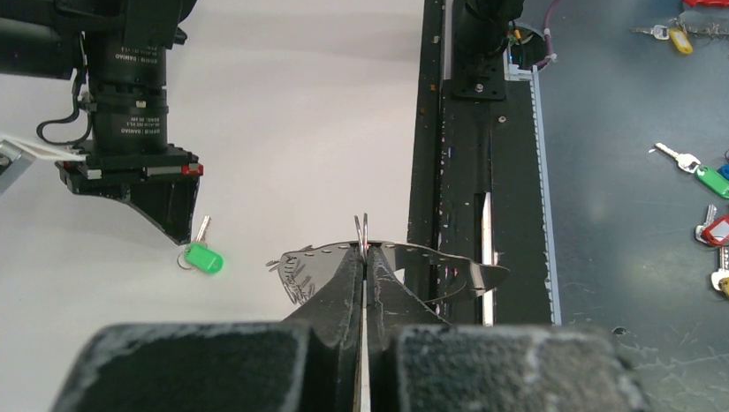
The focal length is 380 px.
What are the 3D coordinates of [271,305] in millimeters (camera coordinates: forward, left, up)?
(401, 98, -106)

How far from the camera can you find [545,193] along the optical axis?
1.454 feet

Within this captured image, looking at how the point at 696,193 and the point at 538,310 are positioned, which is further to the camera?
the point at 696,193

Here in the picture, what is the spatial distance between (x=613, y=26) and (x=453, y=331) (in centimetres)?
68.8

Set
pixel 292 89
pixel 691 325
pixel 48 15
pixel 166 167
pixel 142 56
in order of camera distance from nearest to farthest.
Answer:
pixel 48 15 < pixel 142 56 < pixel 166 167 < pixel 691 325 < pixel 292 89

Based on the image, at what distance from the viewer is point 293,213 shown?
1.459ft

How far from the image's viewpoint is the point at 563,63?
525 millimetres

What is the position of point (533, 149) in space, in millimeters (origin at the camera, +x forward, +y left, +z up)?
(467, -209, 70)

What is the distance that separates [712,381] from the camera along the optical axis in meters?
0.356

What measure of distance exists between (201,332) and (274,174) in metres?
0.446

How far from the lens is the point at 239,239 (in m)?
0.433

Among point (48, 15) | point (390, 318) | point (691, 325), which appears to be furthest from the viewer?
point (691, 325)

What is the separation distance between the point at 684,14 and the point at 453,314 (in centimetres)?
57.6

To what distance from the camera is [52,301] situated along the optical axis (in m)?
0.408

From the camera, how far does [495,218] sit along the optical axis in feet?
1.416

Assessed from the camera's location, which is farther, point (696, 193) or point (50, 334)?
point (696, 193)

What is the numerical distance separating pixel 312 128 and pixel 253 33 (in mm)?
200

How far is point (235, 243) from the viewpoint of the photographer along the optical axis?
43.1cm

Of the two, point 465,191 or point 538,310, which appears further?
point 465,191

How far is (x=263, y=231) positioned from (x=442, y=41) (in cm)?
37.5

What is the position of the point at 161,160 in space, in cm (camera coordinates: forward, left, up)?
(32.4, 17.3, 3.9)

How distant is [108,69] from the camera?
28.6cm

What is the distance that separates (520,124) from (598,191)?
4.84 inches
